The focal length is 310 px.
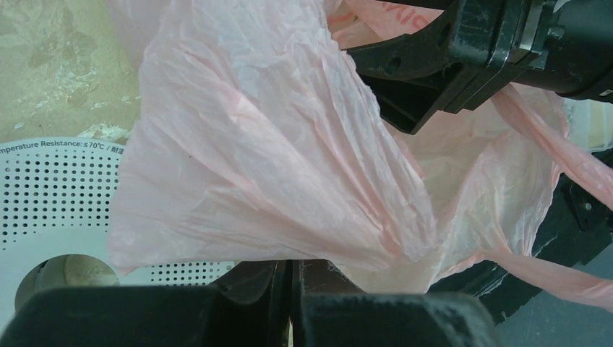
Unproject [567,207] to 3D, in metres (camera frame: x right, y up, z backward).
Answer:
(0.337, -0.041, -0.405)

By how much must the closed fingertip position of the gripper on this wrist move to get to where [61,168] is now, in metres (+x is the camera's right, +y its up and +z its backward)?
(-0.142, 0.029, -0.037)

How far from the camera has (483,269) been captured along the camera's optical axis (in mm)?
367

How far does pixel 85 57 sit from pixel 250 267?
0.253 metres

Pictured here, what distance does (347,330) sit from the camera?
0.030m

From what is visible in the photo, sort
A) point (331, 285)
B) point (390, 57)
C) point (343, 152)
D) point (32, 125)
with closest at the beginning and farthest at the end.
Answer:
point (331, 285)
point (343, 152)
point (390, 57)
point (32, 125)

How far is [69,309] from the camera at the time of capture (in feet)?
0.101

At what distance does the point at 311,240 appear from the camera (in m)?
0.100

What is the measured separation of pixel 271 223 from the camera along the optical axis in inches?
3.83

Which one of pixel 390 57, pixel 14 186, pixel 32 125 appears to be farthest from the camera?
pixel 32 125

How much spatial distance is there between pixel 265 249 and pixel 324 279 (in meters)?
0.026

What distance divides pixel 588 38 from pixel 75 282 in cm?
34.1

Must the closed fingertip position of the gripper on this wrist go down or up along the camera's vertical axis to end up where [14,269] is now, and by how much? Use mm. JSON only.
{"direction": "down", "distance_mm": 30}

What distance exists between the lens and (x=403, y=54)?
133mm

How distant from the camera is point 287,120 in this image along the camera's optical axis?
4.01 inches

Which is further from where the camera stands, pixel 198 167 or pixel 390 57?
pixel 390 57

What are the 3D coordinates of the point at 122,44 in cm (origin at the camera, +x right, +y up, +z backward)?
(-15.4, 10.7, -25.0)

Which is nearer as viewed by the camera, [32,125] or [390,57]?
[390,57]

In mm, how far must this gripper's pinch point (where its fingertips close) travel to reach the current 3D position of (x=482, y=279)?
318

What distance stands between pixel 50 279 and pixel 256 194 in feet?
0.681

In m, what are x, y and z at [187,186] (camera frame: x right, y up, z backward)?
(-0.038, -0.003, -0.096)

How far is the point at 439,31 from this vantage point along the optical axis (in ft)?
0.368

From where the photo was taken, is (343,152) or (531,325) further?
(531,325)

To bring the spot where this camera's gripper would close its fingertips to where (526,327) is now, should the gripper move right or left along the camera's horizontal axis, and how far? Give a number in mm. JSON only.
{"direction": "right", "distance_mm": 279}

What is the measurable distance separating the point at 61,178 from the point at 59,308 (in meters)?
0.199

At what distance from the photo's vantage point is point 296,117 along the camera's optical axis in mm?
102

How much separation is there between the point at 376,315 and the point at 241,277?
5.6 cm
